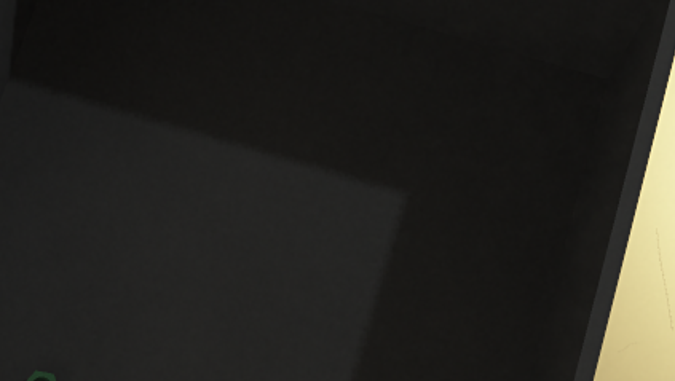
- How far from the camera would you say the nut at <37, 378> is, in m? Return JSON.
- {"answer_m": 0.651}
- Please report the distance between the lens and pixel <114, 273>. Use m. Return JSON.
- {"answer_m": 0.673}
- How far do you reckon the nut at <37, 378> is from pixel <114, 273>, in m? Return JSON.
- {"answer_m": 0.055}
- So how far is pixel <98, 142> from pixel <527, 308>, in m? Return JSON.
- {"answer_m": 0.194}
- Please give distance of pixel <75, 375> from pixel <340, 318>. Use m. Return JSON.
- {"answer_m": 0.112}
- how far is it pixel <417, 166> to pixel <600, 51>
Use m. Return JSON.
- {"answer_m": 0.090}
